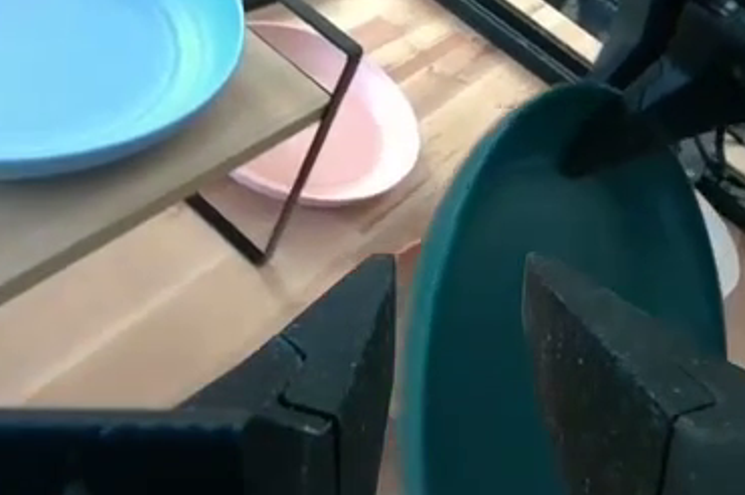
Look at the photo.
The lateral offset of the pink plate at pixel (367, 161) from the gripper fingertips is two inches to the left.
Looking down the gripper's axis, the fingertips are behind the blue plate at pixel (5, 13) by seven inches.
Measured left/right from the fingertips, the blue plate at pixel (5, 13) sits seven inches to the left.
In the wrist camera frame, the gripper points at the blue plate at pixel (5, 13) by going up.
